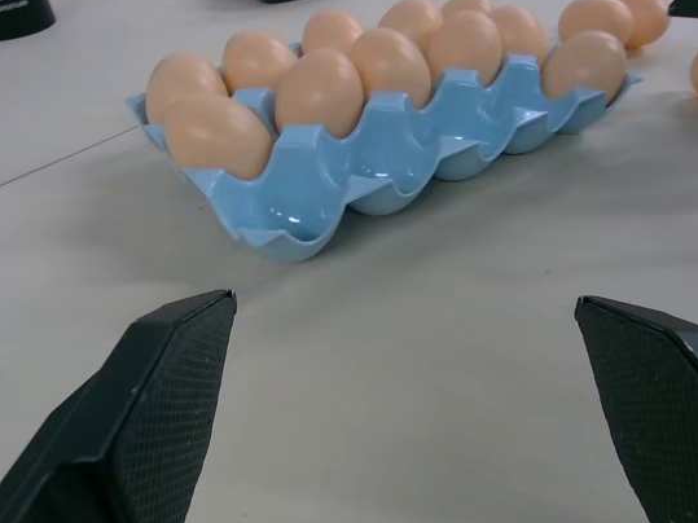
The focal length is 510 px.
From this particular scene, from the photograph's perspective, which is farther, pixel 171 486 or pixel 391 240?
pixel 391 240

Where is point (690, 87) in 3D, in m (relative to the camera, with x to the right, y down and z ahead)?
(0.213, -0.109, 0.308)

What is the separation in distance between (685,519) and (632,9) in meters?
0.352

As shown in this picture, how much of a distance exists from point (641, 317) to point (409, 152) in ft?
0.470

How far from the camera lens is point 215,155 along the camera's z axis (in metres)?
0.193

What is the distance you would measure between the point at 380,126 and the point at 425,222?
4.8 cm

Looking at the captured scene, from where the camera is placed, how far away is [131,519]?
6.1 centimetres

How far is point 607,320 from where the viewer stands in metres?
0.089

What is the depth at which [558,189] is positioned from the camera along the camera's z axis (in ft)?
0.793

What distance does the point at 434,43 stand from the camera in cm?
25.1

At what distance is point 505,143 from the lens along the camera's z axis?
0.221 metres

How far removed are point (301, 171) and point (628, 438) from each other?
0.146 m

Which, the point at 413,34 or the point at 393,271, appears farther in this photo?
the point at 413,34

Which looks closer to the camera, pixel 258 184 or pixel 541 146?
pixel 258 184

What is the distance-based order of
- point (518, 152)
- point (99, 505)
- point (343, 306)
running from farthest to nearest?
point (518, 152), point (343, 306), point (99, 505)

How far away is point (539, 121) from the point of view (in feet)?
0.775

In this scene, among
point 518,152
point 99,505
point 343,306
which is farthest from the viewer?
point 518,152

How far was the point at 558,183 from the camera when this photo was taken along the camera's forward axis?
9.67 inches

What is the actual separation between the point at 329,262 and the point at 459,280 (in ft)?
0.176

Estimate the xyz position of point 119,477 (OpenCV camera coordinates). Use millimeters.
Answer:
(-26, 25, 58)

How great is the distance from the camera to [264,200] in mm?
196

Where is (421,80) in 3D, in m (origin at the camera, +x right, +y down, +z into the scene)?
(0.032, -0.080, 0.227)
